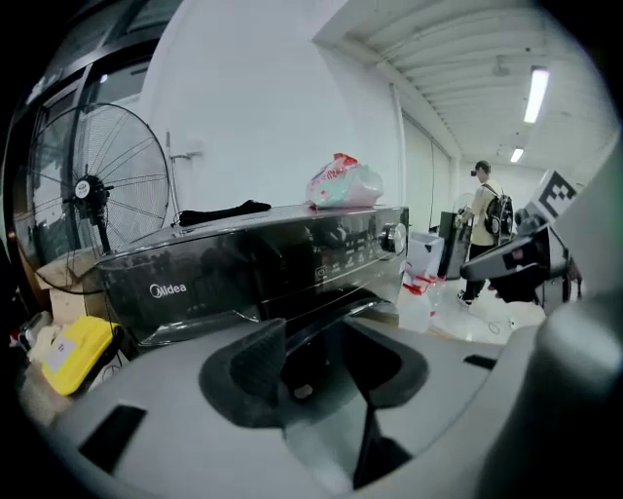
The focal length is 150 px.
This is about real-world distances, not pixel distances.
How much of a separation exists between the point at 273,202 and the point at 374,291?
2.611 feet

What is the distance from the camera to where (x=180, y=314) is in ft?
0.436

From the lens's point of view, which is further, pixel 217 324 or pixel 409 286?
pixel 409 286

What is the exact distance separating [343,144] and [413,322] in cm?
136.0

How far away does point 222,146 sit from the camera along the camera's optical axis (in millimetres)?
644

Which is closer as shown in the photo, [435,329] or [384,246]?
[384,246]

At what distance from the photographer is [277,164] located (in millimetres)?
835

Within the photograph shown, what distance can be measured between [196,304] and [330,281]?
0.186m

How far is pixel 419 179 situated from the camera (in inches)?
82.17

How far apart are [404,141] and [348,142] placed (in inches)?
40.61

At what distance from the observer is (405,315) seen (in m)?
0.730

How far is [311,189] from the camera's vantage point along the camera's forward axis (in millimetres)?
325

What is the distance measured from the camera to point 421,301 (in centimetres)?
70.2

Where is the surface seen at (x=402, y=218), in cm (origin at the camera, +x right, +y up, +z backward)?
(21.7, 7.4, -31.7)

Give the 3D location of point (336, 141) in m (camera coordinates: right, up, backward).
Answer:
(0.190, 0.845, -0.996)

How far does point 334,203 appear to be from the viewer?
0.270 m

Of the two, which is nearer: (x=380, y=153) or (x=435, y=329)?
(x=435, y=329)

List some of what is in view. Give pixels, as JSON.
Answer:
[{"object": "person", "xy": [482, 229]}, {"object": "fan", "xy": [92, 190]}]
